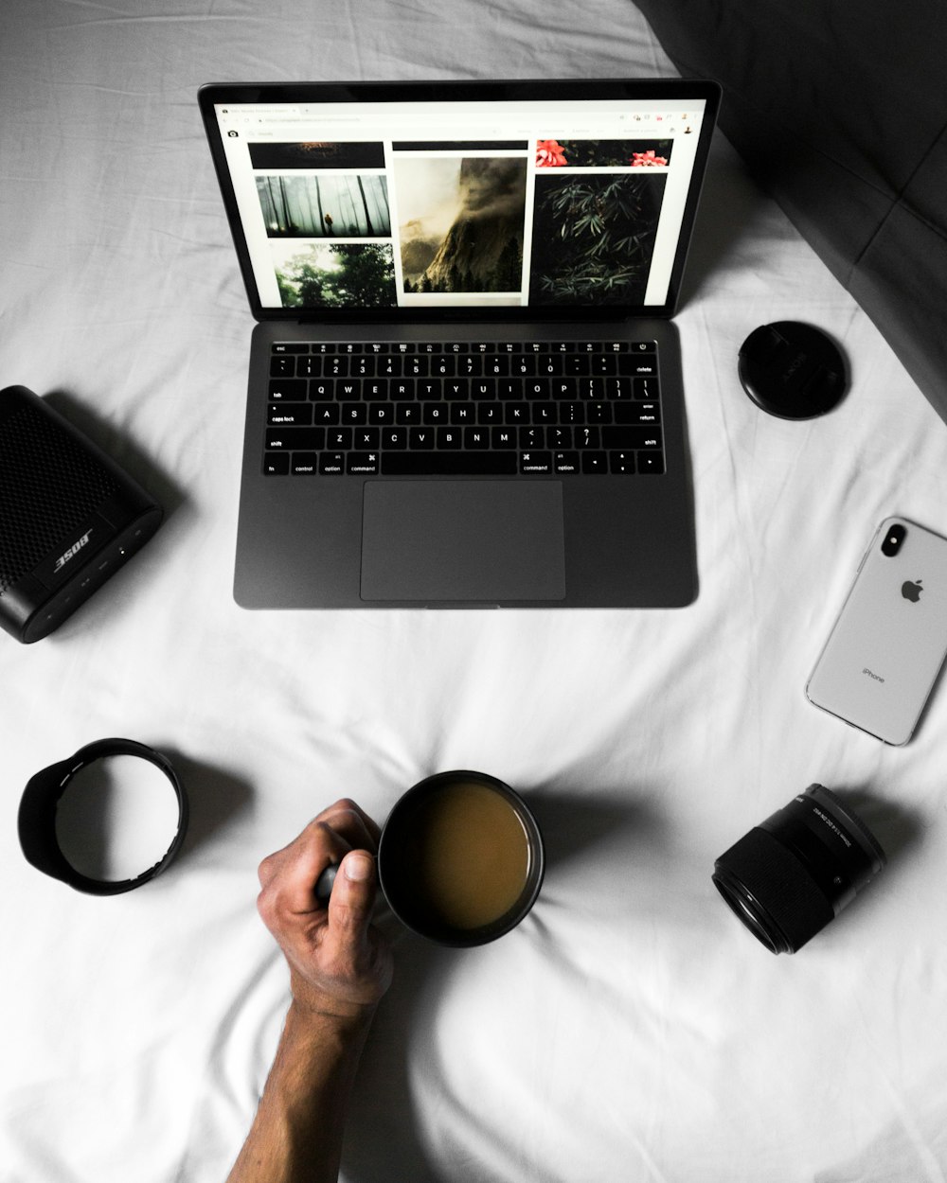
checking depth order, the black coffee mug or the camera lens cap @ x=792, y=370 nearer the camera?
The black coffee mug.

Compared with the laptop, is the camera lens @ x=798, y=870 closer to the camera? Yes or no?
Yes.

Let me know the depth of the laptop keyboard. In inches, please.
33 inches.

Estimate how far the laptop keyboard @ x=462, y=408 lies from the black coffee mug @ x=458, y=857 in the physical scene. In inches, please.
12 inches.

